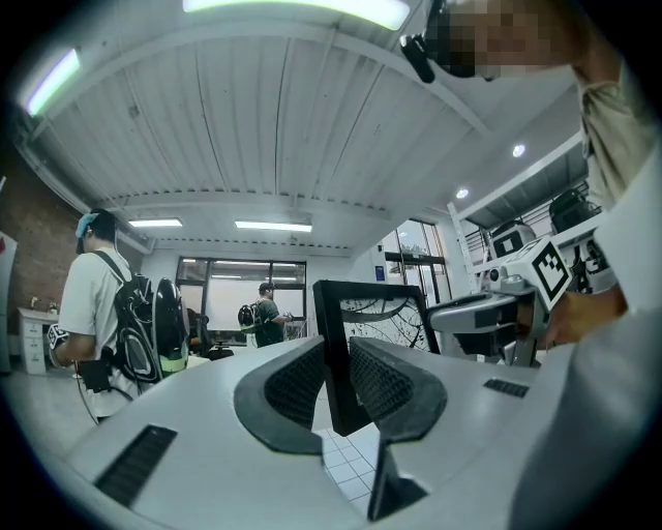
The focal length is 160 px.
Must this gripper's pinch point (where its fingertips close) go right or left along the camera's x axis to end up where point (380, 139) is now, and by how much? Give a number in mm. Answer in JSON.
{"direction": "right", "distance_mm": 483}

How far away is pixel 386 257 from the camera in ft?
17.316

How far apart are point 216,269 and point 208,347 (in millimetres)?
2107

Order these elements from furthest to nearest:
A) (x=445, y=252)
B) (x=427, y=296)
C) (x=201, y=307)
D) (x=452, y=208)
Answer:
(x=445, y=252), (x=427, y=296), (x=201, y=307), (x=452, y=208)

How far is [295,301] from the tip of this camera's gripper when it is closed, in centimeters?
407.7

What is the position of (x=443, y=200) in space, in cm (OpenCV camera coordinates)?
(435.2, -252.5, 529.3)

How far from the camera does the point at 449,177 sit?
1.643 metres

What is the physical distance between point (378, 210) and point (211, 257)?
4.238 metres

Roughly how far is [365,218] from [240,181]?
6.675ft

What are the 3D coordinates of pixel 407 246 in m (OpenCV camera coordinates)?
(2.817, -0.632, 5.759)

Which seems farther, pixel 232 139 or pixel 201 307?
pixel 201 307

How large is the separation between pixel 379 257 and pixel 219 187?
4.377m

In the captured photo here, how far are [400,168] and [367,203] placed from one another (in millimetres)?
829

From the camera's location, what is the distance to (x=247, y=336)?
279.7 cm

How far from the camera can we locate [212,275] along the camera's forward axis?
137.72 inches

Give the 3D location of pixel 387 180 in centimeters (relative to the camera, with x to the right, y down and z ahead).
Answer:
(74.6, -117.3, 200.7)

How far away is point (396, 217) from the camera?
2.586 meters

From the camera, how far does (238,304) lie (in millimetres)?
3516

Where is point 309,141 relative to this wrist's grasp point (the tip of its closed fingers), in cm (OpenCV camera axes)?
(-27.5, -135.5, 129.9)

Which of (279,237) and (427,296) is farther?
(427,296)

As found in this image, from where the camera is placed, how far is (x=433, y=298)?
17.895 ft

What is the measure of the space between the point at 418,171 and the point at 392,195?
571 millimetres

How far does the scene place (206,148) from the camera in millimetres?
1218

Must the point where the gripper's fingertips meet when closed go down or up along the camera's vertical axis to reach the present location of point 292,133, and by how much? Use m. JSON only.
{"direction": "up", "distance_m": 1.384}

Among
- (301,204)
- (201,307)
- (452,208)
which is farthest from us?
(201,307)

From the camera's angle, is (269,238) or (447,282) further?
(447,282)

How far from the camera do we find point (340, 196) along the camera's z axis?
2323 millimetres
